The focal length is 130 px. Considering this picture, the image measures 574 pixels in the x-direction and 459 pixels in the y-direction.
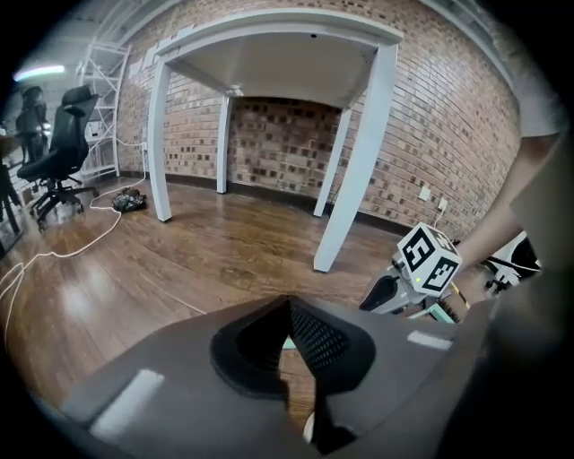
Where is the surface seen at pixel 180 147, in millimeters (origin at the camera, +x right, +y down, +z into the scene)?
(-909, -706, 878)

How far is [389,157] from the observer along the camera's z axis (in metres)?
0.705

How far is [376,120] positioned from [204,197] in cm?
99.2

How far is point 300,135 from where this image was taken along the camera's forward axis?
75.2cm

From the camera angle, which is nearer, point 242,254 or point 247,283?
point 247,283

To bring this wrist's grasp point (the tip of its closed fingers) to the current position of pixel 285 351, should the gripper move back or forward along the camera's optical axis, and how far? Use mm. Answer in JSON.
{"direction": "forward", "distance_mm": 115}

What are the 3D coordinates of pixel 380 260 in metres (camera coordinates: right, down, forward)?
(0.458, 0.152, 0.570)

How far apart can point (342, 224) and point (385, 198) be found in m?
0.761

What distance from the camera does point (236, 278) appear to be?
1.200 feet

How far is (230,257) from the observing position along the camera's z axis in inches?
16.96

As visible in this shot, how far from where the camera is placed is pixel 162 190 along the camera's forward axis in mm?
460

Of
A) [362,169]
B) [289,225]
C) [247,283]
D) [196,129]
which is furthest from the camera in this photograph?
[196,129]

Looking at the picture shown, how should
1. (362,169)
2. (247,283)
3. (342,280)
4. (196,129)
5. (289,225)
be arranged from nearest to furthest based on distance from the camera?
(362,169), (247,283), (342,280), (289,225), (196,129)

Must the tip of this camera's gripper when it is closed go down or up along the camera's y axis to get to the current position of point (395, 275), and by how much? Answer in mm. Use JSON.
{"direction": "down", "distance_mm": 30}

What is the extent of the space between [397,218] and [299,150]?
0.895 metres

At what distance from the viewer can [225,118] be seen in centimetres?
68.8

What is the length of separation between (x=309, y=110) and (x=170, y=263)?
1.038 metres

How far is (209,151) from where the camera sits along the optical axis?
87.2cm

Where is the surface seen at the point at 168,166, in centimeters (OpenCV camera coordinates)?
(-112.3, -60.0, 96.8)

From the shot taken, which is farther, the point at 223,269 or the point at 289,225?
the point at 289,225

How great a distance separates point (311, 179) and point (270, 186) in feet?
0.968

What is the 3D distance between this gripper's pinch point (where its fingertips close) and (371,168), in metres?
0.323

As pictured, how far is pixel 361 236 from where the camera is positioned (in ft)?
2.505

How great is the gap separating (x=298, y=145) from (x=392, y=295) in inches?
35.14

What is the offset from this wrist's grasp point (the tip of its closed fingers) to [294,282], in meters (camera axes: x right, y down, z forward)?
(0.017, 0.109, 0.281)

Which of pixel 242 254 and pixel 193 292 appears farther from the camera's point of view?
pixel 242 254

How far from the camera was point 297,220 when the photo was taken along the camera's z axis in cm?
78.8
